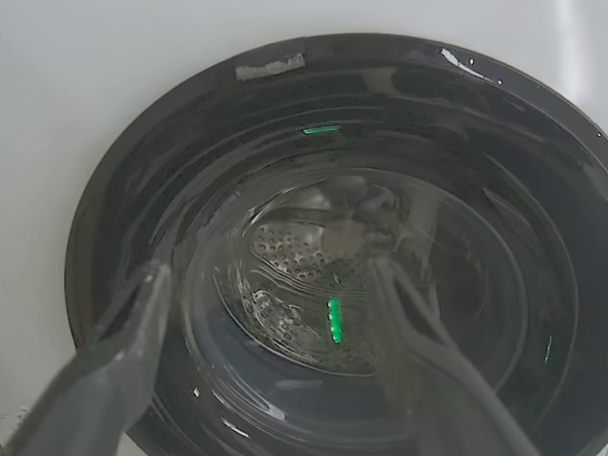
(1) So how far away from us is the point at [45, 282] in this picture in inches?
Solution: 19.5 inches
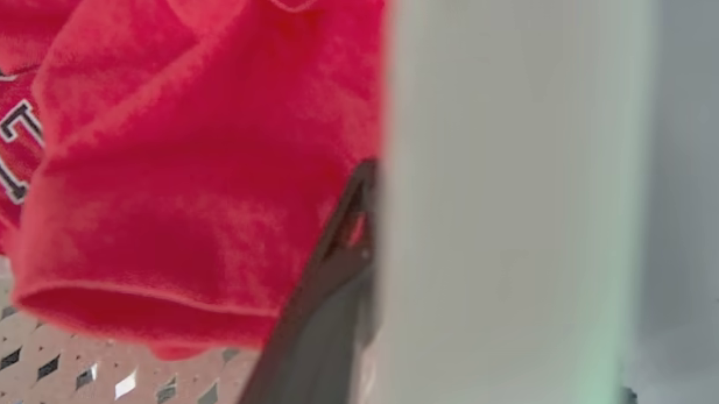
(2) So how far away from us is the point at [670, 22] in this picture in inches?
Solution: 12.8 inches
